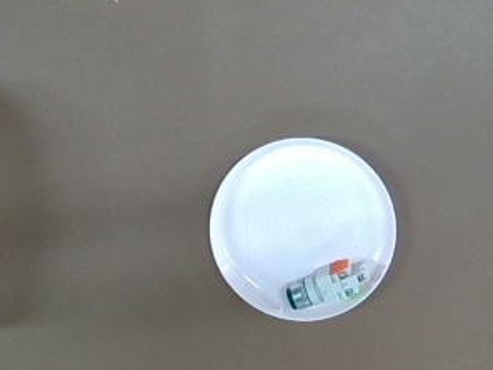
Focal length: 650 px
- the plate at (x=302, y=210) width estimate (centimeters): 18.4
